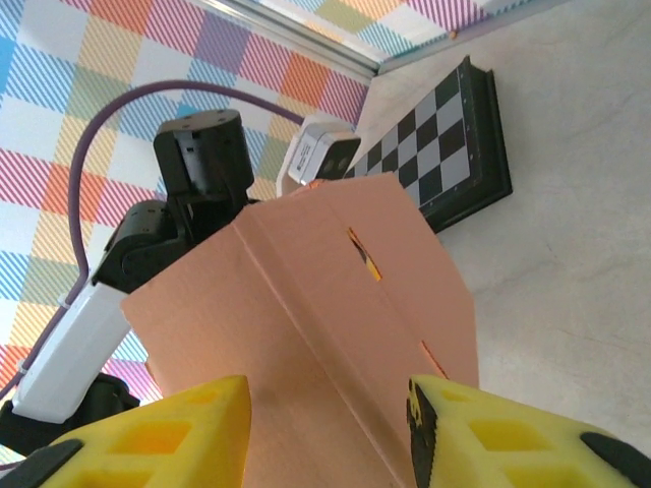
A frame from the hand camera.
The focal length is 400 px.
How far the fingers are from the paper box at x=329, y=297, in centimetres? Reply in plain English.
2.9 cm, roughly.

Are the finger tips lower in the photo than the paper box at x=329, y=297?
Yes.

